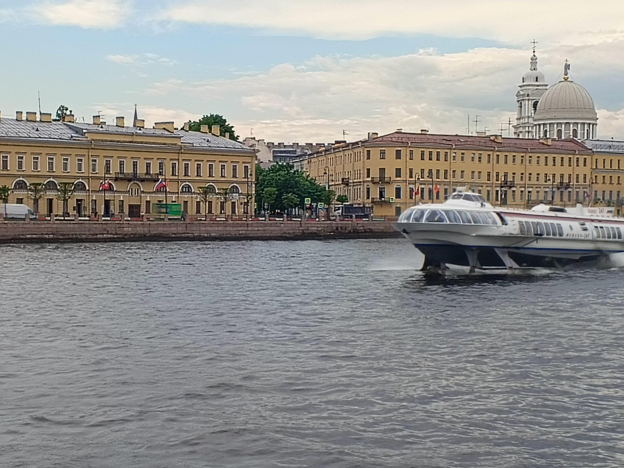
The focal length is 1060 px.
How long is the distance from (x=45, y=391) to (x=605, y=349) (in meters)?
13.8

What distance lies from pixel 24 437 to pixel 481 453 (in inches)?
256

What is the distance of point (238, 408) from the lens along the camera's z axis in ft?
57.7

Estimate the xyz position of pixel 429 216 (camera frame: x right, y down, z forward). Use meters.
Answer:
(5.35, -0.79, 49.63)

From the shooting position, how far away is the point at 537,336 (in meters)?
28.4

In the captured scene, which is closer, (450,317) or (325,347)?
(325,347)

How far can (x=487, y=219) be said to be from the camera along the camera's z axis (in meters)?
51.3

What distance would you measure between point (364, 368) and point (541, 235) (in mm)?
33799

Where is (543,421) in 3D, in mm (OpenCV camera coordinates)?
(3679, 3013, 17342)

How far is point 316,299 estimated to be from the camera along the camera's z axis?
38.7m

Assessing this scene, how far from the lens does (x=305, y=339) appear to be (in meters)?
27.0

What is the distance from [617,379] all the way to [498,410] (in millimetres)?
4561

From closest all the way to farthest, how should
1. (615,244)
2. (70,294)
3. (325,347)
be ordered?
1. (325,347)
2. (70,294)
3. (615,244)

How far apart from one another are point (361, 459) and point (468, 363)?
9.36 meters

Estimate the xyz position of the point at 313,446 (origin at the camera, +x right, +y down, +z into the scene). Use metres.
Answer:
(0.01, 3.01, 15.04)

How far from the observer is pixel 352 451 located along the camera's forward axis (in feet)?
48.5

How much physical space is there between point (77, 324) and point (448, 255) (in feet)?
82.4

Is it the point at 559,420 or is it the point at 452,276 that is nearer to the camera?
the point at 559,420

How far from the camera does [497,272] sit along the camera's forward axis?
5297 centimetres

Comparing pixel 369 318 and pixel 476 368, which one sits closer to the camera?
pixel 476 368

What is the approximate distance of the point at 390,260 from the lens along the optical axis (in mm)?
66255

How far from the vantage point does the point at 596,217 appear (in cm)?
6052

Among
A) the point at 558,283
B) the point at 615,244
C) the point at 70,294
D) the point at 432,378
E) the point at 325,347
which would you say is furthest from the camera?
the point at 615,244
